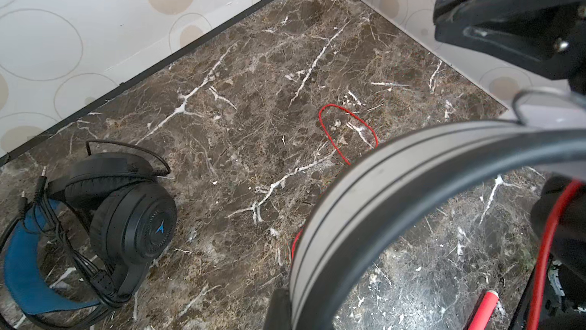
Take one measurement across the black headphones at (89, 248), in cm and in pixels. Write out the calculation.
Real size: about 18.3 cm
Endpoints: (20, 201), (140, 283)
Apparent size = sqrt((140 - 20)^2 + (283 - 201)^2) = 145 px
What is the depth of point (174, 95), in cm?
47.6
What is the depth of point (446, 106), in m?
0.535
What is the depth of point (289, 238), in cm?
39.8
